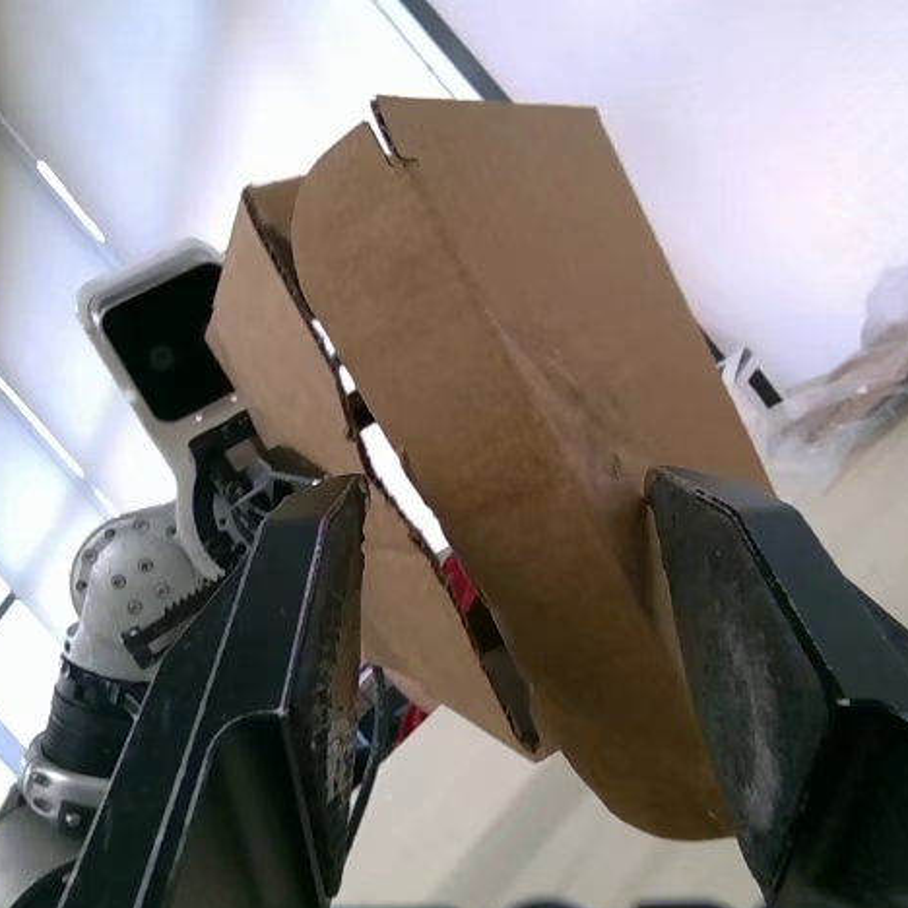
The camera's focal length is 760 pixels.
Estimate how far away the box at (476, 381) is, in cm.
9.6
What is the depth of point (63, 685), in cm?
29.4
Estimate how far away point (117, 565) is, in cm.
28.0
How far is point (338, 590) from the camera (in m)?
0.07
